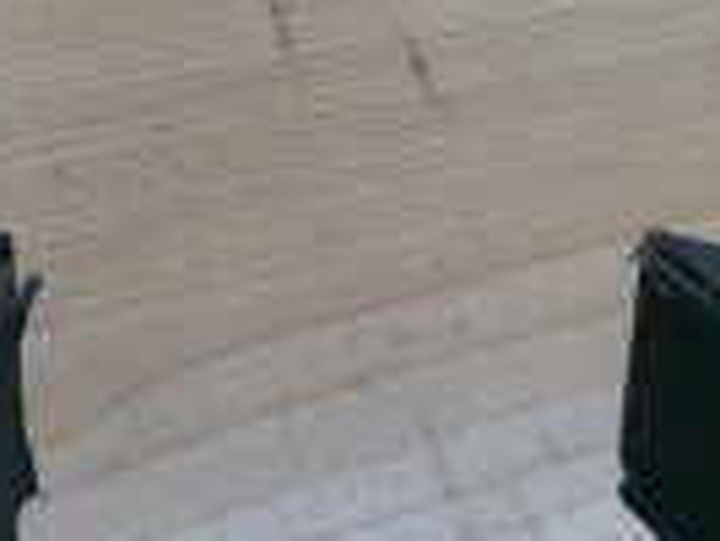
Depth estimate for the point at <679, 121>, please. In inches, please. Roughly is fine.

Its depth is about 8 inches.

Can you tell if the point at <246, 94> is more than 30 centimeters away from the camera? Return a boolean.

False

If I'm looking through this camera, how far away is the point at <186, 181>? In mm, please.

Looks like 188 millimeters.

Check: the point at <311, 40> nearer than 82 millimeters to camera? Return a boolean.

False

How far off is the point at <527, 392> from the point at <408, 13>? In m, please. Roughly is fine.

The distance is about 0.07 meters.

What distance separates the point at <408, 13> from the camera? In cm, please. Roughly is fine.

21 centimeters from the camera.

